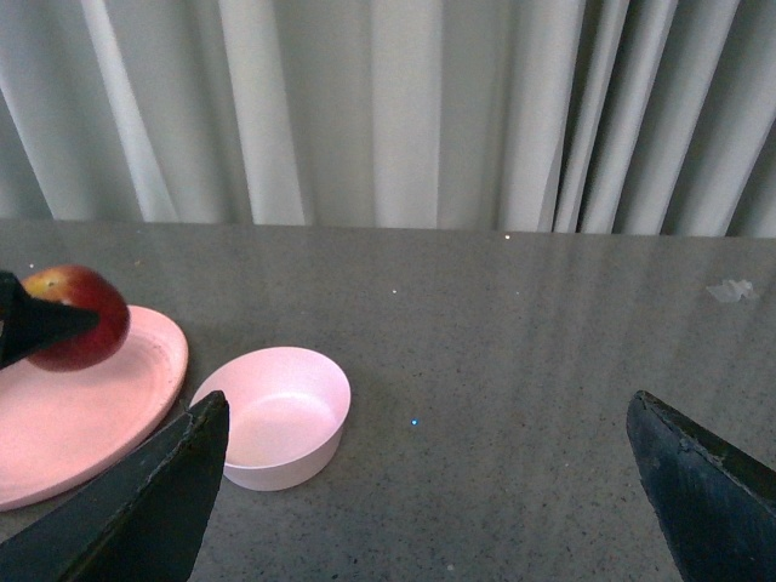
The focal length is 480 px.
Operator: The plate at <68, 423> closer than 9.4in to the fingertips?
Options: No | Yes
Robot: No
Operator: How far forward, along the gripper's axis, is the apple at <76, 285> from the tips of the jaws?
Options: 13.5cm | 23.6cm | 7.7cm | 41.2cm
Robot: 23.6cm
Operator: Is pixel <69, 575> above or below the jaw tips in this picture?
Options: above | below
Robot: below
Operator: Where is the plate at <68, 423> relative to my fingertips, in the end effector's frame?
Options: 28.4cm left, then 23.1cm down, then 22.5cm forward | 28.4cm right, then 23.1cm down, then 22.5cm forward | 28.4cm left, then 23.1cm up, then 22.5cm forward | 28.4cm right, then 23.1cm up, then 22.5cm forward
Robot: 28.4cm left, then 23.1cm down, then 22.5cm forward
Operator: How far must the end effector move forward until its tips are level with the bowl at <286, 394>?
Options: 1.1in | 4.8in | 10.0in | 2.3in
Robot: 10.0in
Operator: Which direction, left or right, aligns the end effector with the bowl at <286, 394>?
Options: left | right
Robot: left
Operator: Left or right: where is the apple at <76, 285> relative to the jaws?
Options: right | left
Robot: left
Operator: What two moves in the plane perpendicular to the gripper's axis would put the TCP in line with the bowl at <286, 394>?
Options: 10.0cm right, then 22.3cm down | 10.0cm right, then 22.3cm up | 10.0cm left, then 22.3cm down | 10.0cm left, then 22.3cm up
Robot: 10.0cm left, then 22.3cm down
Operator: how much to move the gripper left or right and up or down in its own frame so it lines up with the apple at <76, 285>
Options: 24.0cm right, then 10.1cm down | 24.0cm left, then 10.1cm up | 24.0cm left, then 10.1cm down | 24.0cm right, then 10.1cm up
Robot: 24.0cm left, then 10.1cm down
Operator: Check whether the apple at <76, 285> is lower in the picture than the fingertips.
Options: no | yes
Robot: no
